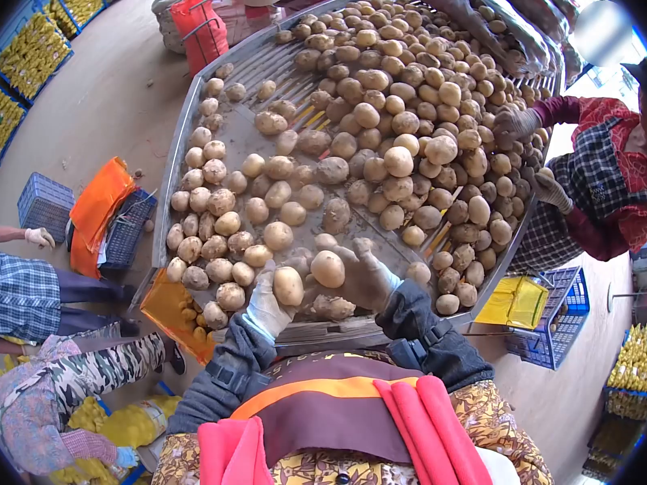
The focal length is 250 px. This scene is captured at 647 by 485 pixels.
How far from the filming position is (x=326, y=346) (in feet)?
1.518

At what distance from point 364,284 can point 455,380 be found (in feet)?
0.702

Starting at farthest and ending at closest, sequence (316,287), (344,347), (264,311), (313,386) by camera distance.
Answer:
1. (344,347)
2. (316,287)
3. (264,311)
4. (313,386)

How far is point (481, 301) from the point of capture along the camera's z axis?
492 millimetres

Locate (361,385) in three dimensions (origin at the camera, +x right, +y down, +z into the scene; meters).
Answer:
(0.043, 0.155, 0.236)

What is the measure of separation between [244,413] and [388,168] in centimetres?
47.9

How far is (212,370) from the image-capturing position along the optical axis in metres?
0.311

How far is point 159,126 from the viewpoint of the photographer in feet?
4.273

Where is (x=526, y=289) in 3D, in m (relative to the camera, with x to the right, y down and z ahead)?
(1.159, 0.268, 1.039)

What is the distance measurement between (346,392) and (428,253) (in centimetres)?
42.6

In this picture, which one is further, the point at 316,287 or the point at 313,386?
the point at 316,287

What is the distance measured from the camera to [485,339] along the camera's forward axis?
49.71 inches

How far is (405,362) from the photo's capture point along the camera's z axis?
0.327 metres

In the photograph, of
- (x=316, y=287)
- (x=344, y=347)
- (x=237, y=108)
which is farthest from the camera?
(x=237, y=108)

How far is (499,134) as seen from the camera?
0.517 metres

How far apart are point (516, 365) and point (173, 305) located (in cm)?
212.3

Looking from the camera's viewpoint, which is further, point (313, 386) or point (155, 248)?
point (155, 248)

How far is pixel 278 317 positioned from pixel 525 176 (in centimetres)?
81.7

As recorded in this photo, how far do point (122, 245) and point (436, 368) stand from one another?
156.9 cm

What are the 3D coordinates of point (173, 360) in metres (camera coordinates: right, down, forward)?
(-0.858, 0.686, 1.120)

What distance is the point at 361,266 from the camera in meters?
0.382

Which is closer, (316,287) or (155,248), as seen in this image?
(316,287)

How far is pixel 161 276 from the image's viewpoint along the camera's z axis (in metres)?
0.572
